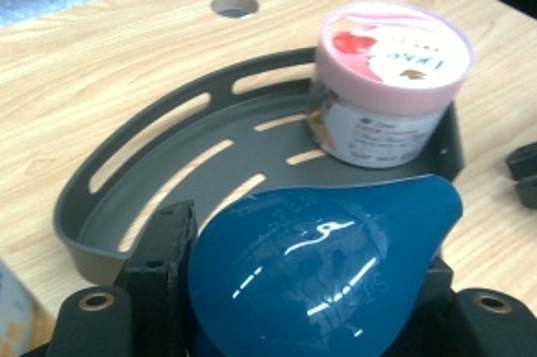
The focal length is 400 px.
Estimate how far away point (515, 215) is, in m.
0.267
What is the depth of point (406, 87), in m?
0.229
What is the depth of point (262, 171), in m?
0.280
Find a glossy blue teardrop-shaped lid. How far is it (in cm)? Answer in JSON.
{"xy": [313, 278], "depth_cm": 7.2}
